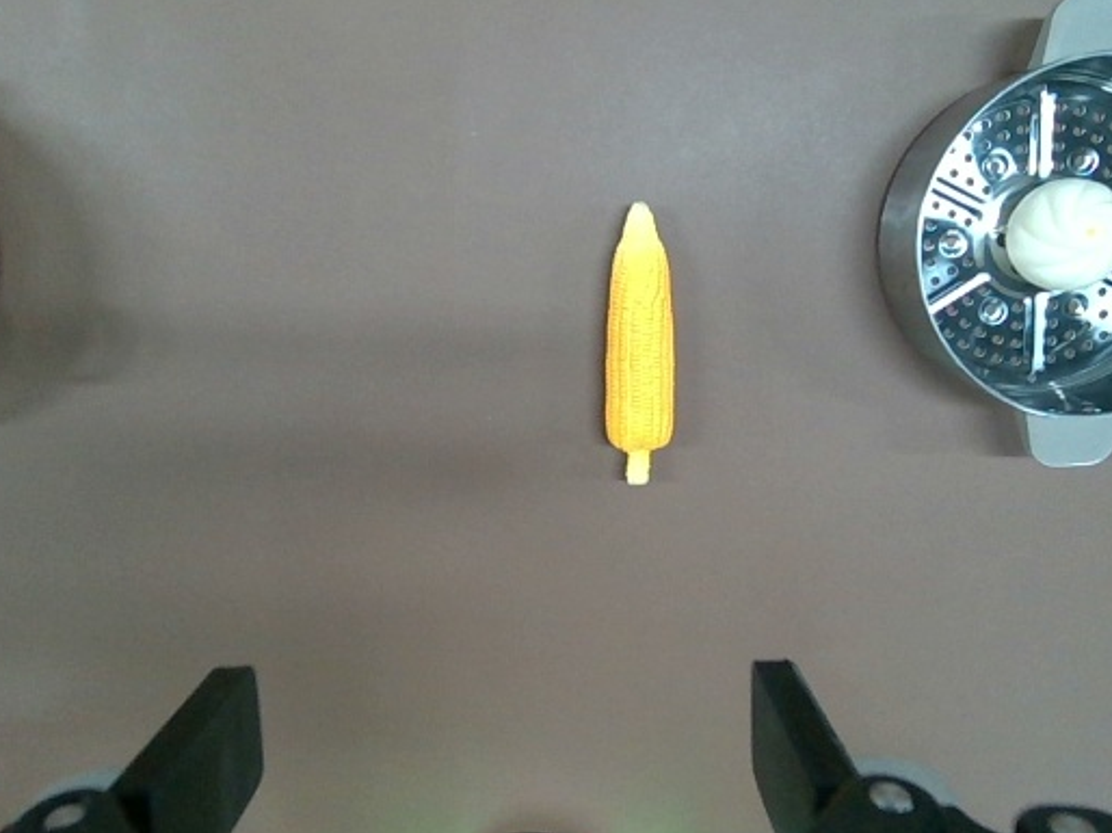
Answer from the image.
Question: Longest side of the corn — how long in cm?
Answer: 20.8 cm

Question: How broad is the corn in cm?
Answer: 4.7 cm

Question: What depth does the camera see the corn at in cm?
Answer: 60.1 cm

